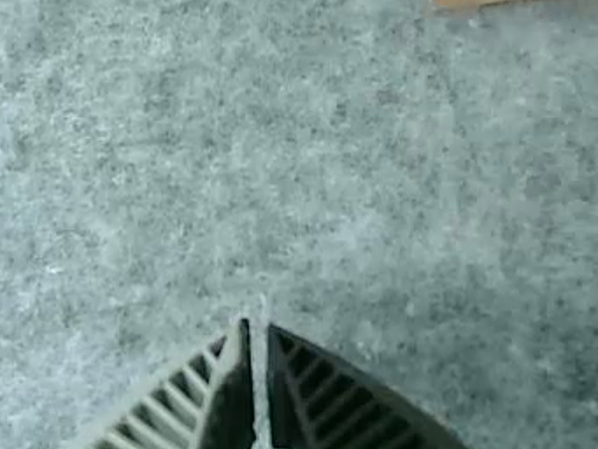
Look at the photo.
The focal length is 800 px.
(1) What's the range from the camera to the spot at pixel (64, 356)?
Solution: roughly 97 millimetres
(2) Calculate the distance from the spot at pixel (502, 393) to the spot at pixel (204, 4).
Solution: roughly 60 millimetres
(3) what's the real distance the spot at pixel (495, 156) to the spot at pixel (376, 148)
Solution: roughly 14 millimetres
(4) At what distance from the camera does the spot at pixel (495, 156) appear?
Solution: roughly 93 millimetres
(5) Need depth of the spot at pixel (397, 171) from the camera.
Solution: roughly 95 millimetres
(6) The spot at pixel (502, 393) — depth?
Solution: roughly 88 millimetres
